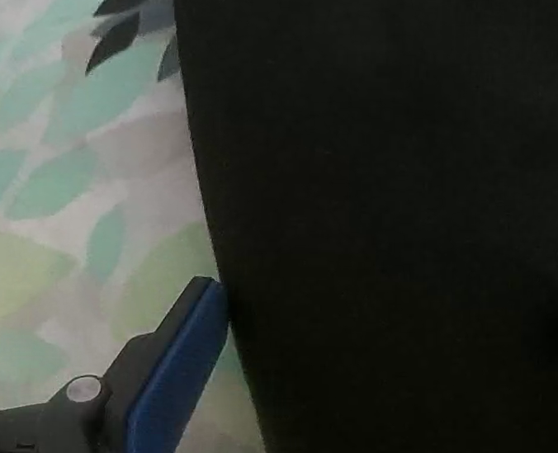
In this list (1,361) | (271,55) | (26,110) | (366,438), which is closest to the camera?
(366,438)

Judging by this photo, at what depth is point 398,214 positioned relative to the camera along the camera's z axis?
0.124 meters

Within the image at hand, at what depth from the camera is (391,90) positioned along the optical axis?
131mm

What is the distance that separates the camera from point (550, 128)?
0.403 ft

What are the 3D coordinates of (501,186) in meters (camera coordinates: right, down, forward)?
(0.057, -0.009, 0.121)

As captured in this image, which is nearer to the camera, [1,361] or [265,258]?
[265,258]

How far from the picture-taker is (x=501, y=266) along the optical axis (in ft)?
0.382

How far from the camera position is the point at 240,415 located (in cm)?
15.6

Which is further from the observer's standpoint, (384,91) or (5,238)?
(5,238)

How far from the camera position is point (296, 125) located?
134 millimetres

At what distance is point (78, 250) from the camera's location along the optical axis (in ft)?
0.590

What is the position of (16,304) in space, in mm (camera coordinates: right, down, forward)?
(-103, 33, 177)

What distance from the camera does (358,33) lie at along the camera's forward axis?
0.444 feet

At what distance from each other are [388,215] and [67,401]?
85 mm

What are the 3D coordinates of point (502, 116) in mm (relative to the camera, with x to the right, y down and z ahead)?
(60, -29, 126)

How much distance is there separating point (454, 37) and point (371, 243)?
64 mm

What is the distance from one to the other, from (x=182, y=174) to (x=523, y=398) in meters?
0.132

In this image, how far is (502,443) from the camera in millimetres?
111

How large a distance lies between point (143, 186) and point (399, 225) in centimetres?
10.1

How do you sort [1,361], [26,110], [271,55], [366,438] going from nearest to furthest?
[366,438]
[271,55]
[1,361]
[26,110]

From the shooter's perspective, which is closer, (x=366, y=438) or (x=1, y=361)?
(x=366, y=438)

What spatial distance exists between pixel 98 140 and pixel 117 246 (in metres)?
0.044

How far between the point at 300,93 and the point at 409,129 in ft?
0.102
